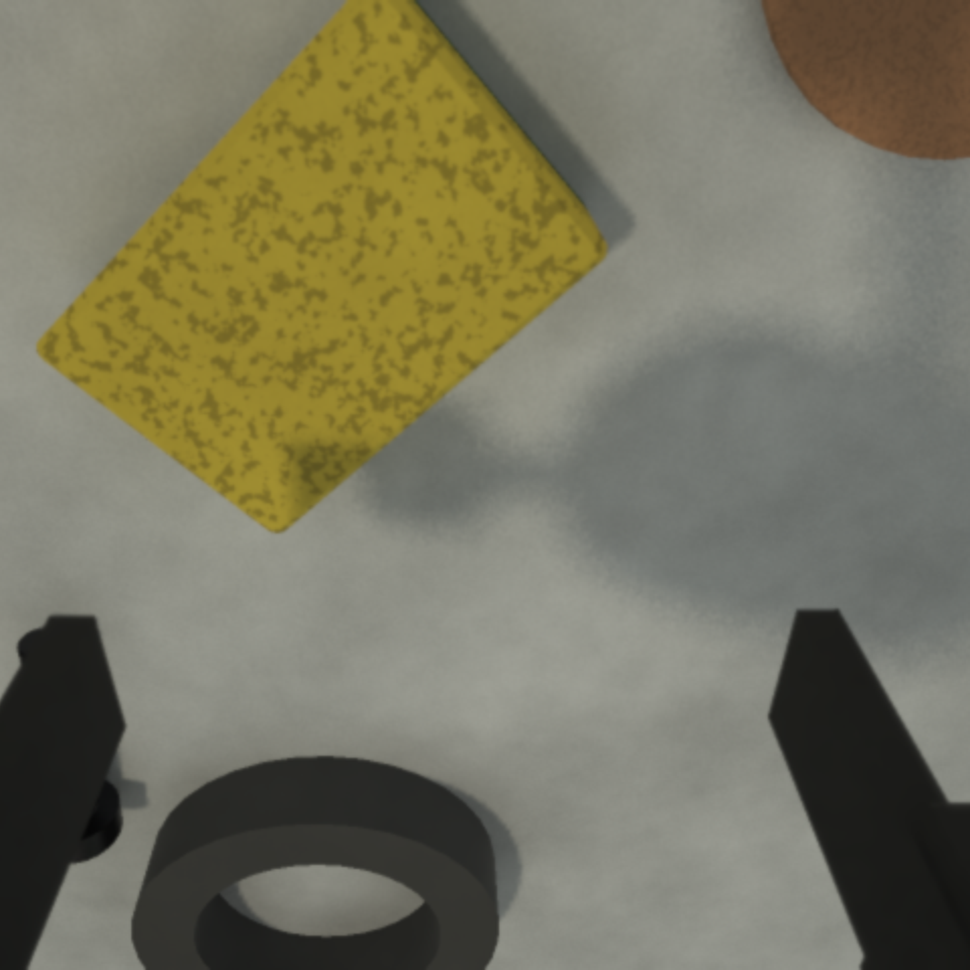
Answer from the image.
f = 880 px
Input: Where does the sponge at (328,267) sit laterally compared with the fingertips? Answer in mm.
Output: left by 21 mm
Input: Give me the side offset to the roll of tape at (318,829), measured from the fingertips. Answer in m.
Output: left by 0.041 m
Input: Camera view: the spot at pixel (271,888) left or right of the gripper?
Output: left
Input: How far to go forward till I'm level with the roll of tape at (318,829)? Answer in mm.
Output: about 65 mm
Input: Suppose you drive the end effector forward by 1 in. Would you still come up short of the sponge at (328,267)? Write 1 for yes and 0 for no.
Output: 1
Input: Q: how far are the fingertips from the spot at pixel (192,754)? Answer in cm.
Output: about 16.7 cm
